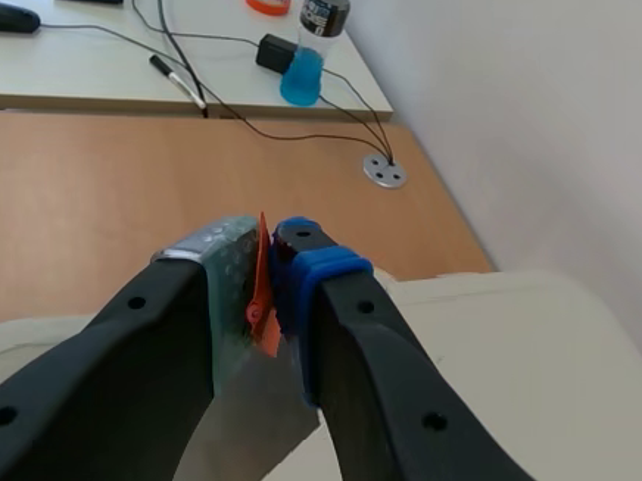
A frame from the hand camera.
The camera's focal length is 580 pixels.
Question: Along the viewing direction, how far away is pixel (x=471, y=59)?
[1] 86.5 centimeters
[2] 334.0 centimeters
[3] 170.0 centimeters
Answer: [1] 86.5 centimeters

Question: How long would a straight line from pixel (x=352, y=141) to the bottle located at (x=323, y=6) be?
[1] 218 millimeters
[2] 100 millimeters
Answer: [1] 218 millimeters

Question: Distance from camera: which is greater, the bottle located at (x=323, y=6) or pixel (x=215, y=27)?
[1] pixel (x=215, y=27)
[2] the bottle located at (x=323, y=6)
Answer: [1] pixel (x=215, y=27)

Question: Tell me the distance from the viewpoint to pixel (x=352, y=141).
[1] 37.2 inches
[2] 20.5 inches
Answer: [1] 37.2 inches

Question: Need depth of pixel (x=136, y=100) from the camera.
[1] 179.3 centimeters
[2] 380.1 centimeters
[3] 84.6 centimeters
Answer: [3] 84.6 centimeters

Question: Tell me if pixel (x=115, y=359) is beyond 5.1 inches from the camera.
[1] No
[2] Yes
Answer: [1] No

